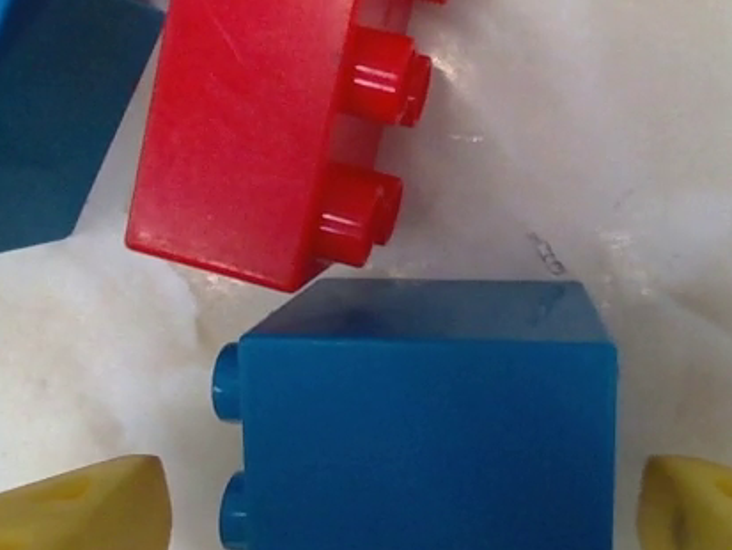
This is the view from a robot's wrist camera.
- So how far away from us is the blue brick at pixel column 428, row 462 in this picture? Answer in a sentence.
- That's 71 mm.
- So how far away from us is the long red brick at pixel column 295, row 27 in this picture? Answer in a sentence.
- That's 67 mm.
- So how far away from us is the point at column 537, row 316 in this picture? Answer in a sentence.
- That's 78 mm.
